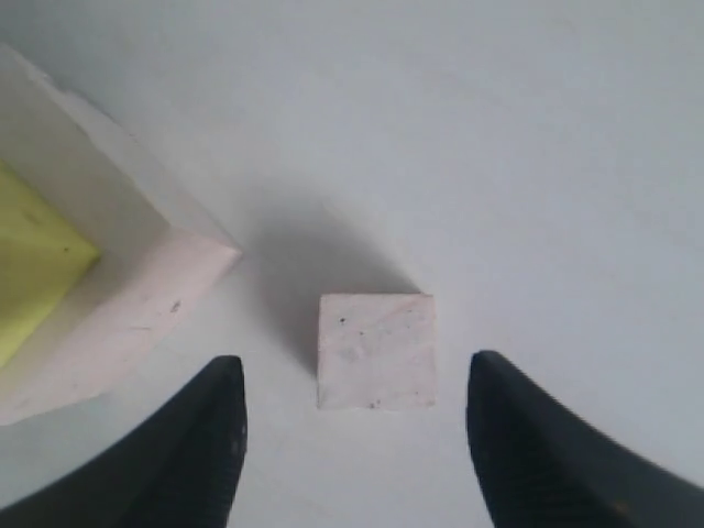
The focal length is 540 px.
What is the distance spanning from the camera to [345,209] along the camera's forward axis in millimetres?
229

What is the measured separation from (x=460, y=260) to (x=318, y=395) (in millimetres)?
82

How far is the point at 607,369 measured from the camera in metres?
0.214

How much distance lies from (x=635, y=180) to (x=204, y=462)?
20.0 centimetres

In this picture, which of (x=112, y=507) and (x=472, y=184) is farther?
(x=472, y=184)

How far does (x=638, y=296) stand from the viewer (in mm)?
217

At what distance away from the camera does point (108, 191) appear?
5.97 inches

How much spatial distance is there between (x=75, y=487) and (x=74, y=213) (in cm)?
9.9

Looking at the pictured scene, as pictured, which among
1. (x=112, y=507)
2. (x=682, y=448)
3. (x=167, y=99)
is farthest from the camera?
(x=167, y=99)

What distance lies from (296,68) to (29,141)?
0.385 feet

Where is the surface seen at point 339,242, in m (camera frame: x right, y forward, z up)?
(-0.005, 0.227, 0.000)

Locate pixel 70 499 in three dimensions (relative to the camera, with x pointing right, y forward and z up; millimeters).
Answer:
(-34, 67, -31)

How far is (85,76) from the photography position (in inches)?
9.65

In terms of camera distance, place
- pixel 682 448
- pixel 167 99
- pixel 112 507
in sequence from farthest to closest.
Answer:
pixel 167 99, pixel 682 448, pixel 112 507

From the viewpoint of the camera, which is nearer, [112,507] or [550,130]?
[112,507]

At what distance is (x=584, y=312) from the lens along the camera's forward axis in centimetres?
21.7

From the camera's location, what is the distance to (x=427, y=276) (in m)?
0.223

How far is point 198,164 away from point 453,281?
0.120m

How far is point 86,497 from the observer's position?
6.7 cm

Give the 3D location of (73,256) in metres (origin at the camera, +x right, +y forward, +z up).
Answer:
(-0.072, 0.142, -0.004)

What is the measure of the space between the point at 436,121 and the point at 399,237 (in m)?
0.052

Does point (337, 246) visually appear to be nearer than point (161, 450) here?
No

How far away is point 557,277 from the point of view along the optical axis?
220 mm
